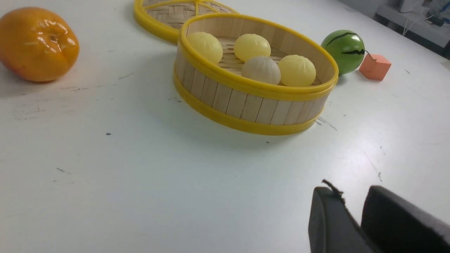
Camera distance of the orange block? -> Roughly 585 millimeters
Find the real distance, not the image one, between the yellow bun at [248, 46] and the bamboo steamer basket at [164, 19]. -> Roughly 173 millimeters
